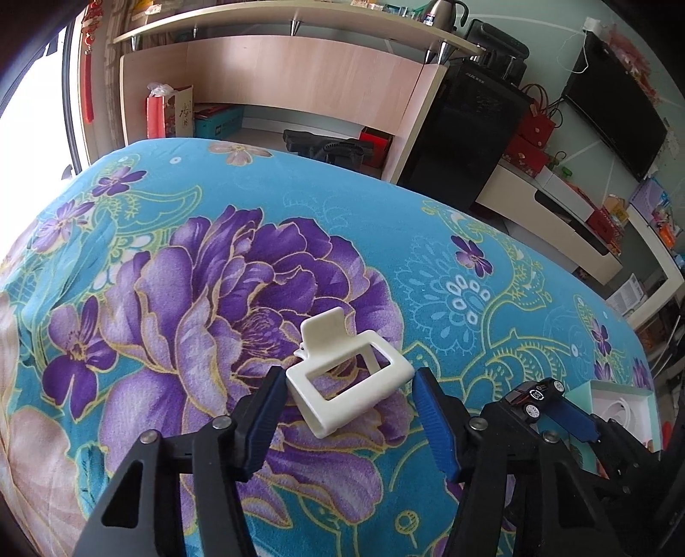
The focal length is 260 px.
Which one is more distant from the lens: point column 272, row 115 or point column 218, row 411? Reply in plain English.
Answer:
Point column 272, row 115 is the more distant one.
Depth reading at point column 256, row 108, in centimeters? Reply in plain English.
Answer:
Its depth is about 112.8 cm.
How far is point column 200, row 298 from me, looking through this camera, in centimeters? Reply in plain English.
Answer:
Close to 13.6 cm.
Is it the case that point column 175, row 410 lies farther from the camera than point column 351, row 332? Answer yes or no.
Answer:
No
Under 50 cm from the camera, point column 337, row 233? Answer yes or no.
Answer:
Yes
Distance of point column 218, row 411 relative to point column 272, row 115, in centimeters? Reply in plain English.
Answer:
roughly 156.4 cm
